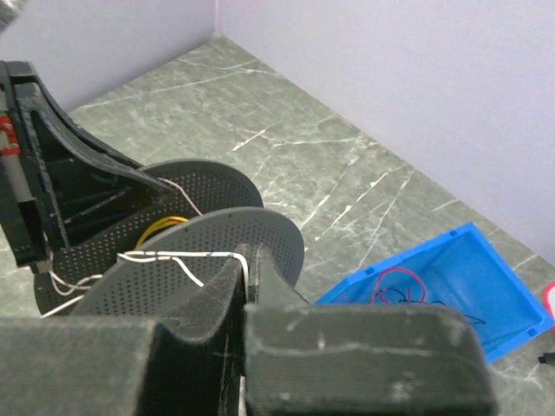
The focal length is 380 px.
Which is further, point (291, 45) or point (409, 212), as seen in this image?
point (291, 45)

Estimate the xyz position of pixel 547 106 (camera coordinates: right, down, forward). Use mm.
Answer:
(359, -136, 502)

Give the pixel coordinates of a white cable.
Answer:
[173, 254]

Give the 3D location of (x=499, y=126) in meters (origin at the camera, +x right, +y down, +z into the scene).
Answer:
(0.330, -0.120, 0.561)

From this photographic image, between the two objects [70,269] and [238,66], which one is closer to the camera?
[70,269]

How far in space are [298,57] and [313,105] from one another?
0.10 m

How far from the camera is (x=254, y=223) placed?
252 mm

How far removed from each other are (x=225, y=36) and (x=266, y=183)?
43.1cm

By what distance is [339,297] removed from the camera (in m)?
0.47

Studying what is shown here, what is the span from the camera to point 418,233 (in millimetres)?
629

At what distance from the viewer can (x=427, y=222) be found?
0.64 m

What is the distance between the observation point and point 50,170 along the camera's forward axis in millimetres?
197

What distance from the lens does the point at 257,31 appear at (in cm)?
79.7

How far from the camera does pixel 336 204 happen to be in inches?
25.39

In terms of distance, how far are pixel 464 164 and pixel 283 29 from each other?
0.43 m

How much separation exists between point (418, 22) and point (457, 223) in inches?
12.96

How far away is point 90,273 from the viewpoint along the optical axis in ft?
0.87

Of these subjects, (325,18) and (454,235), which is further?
(325,18)
